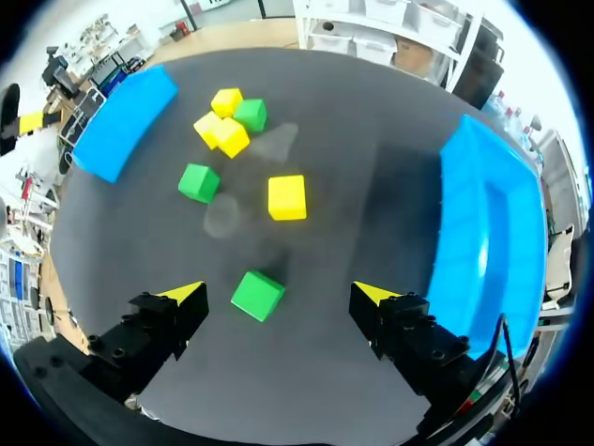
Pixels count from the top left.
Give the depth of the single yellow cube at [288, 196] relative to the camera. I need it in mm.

I'd say 159 mm.

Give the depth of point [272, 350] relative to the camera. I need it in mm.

I'd say 153 mm.

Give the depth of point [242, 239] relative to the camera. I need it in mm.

I'd say 184 mm.

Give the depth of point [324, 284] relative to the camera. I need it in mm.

I'd say 166 mm.

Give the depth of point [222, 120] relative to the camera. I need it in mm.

I'd say 194 mm.

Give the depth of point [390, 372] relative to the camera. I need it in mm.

I'd say 135 mm.

